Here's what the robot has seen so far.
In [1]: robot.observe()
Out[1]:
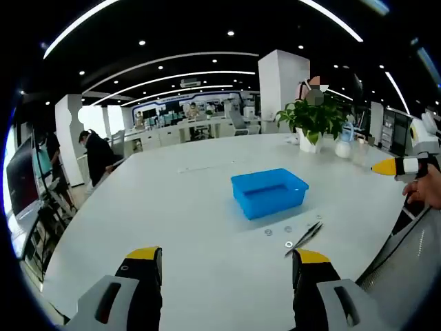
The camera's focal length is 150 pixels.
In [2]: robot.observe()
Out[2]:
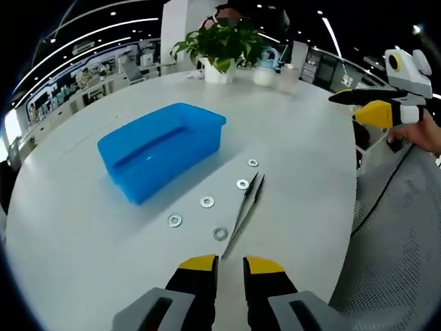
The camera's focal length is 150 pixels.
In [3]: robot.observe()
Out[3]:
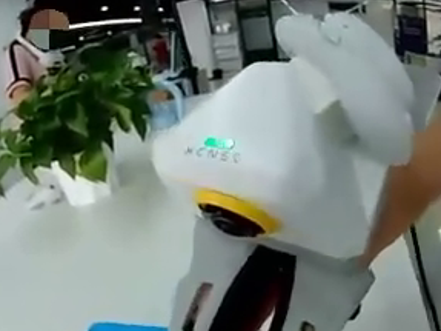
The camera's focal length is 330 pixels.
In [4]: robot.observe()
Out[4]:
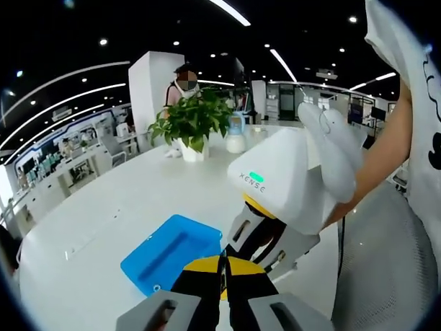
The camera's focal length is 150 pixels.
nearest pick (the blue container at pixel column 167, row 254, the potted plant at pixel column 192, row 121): The blue container
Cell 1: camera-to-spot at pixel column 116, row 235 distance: 22.1 cm
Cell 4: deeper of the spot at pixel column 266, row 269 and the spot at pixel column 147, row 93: The spot at pixel column 147, row 93
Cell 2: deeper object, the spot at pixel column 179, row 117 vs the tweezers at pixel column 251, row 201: The spot at pixel column 179, row 117
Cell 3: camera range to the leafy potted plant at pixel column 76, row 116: 55.2 cm
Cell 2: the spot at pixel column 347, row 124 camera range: 44.0 cm
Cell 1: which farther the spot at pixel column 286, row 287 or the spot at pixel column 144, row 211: The spot at pixel column 144, row 211
